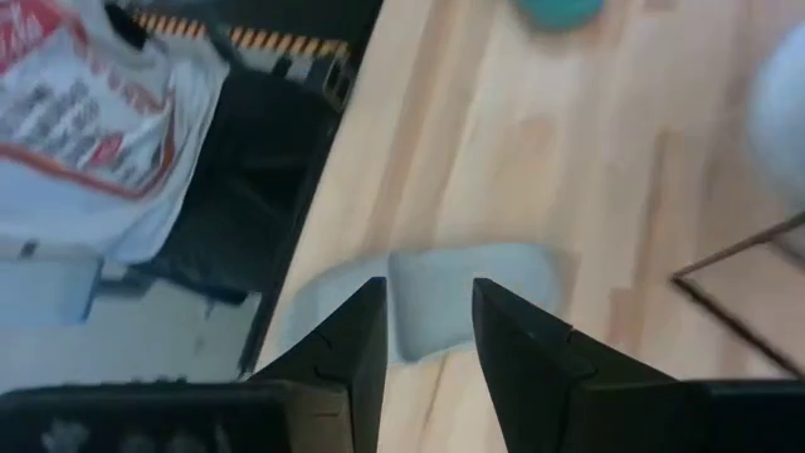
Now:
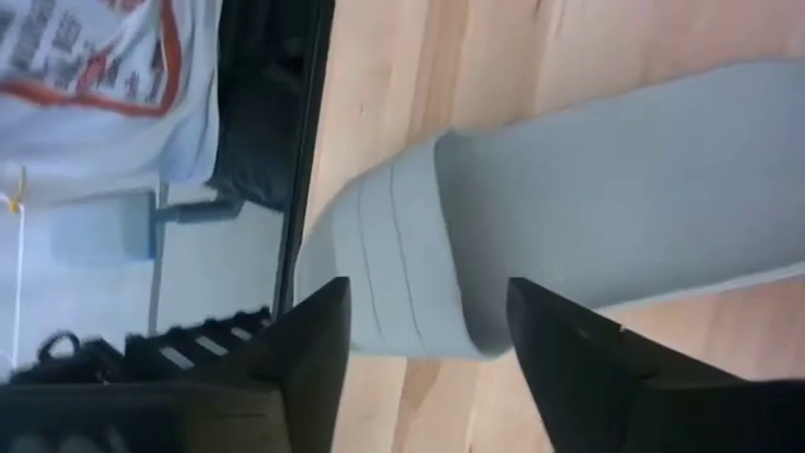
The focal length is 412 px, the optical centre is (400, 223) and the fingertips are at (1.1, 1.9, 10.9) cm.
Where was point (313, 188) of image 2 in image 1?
[293, 270]
